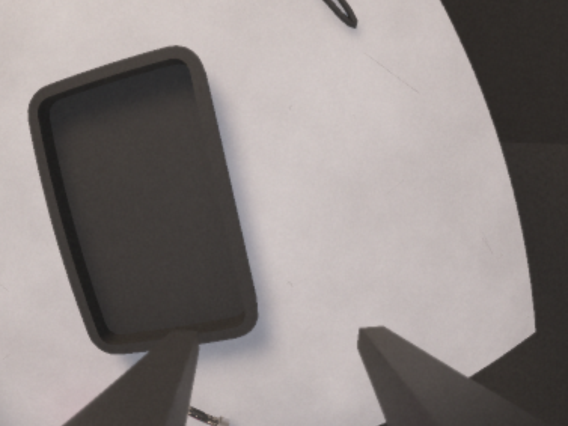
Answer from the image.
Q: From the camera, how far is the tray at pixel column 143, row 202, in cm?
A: 15.5 centimeters
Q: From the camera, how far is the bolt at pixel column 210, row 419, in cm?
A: 17.6 centimeters
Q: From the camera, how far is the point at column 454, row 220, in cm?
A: 17.7 centimeters
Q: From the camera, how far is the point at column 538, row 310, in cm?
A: 113.9 centimeters
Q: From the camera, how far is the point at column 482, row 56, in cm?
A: 56.1 centimeters
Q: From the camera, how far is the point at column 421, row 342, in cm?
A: 18.7 centimeters
